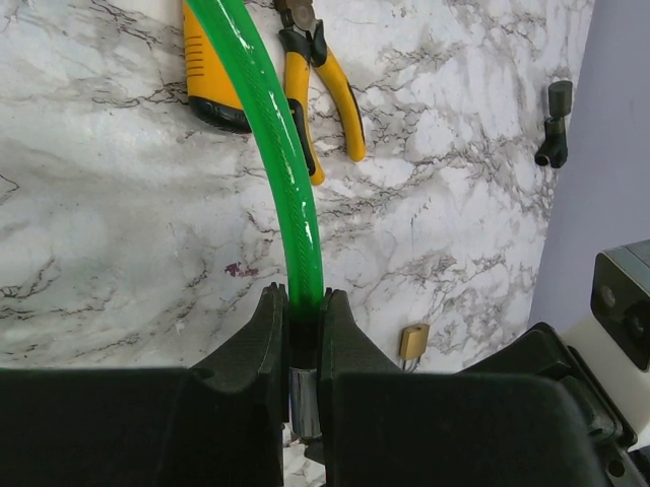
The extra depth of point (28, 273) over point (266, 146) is 72 millimetres.
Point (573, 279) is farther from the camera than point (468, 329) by 133 millimetres.
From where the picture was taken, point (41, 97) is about 170 millimetres away.
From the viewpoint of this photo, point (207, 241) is 238 millimetres away.
